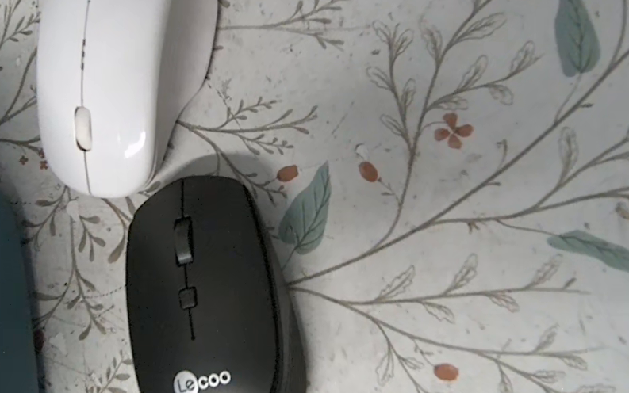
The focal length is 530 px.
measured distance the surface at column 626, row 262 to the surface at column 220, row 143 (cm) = 15
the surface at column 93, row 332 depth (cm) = 22
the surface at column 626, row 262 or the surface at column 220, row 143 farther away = surface at column 220, row 143
